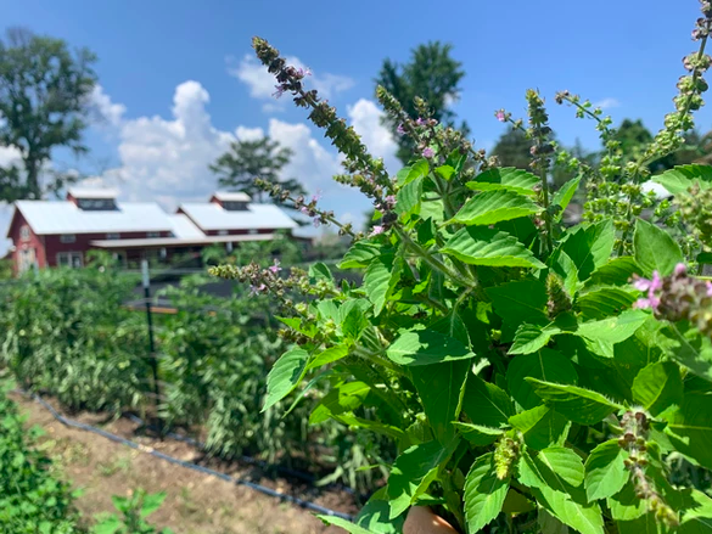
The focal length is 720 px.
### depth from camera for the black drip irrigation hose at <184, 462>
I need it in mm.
about 5202 millimeters

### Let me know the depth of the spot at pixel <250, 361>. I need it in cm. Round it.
about 504 centimeters

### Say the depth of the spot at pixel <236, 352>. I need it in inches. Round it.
about 201 inches

